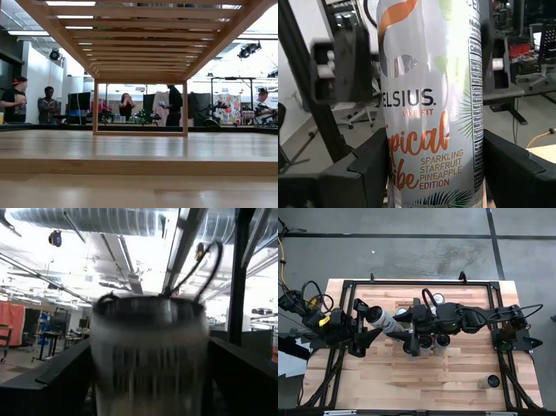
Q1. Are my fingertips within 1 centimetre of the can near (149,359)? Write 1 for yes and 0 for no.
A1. 0

